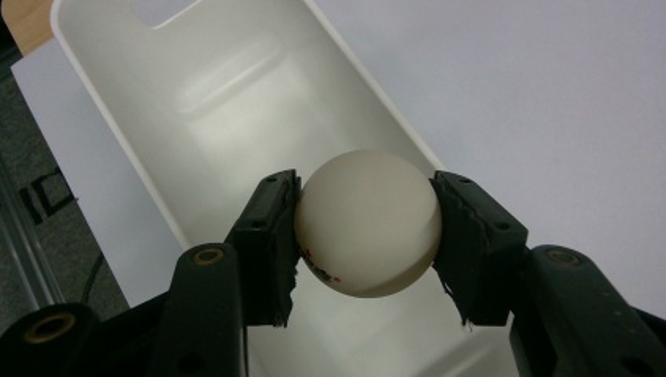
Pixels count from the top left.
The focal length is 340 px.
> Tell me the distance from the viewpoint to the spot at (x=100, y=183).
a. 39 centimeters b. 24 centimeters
b
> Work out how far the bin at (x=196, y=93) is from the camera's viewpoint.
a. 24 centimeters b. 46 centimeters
a
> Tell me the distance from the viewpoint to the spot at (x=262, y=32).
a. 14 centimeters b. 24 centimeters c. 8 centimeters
b
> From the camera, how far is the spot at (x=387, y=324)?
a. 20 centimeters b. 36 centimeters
a
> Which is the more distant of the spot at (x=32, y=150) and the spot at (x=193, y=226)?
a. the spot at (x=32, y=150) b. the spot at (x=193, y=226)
a
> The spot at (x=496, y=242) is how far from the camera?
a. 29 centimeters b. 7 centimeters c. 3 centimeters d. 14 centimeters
b
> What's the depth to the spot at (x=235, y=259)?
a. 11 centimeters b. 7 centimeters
b
